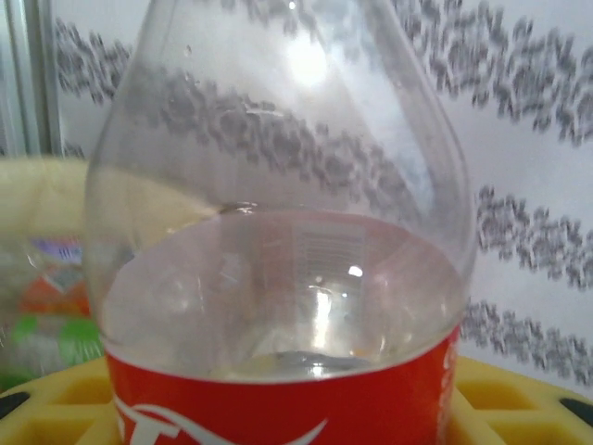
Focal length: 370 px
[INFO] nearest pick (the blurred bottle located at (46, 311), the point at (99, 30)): the blurred bottle located at (46, 311)
